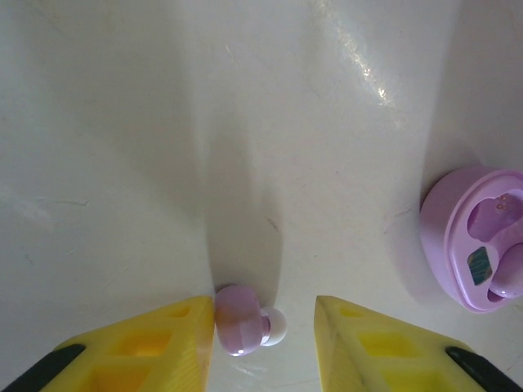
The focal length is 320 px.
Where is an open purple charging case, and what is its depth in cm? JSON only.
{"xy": [478, 240], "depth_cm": 10.8}
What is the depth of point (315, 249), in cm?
11.0
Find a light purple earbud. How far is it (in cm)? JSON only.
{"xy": [240, 319], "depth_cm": 9.3}
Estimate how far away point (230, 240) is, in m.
0.10
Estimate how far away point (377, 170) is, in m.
0.11
